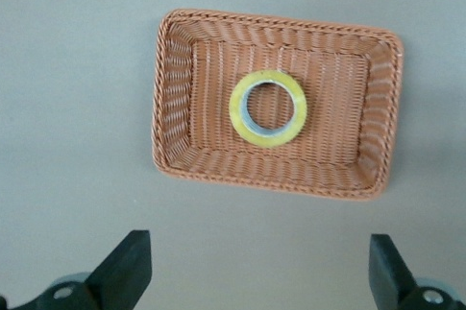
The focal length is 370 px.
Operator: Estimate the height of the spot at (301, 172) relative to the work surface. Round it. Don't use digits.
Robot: two centimetres
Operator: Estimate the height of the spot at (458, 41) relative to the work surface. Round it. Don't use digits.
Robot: zero centimetres
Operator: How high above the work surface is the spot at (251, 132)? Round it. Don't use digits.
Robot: four centimetres
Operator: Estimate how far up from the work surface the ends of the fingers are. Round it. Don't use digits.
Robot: forty-two centimetres
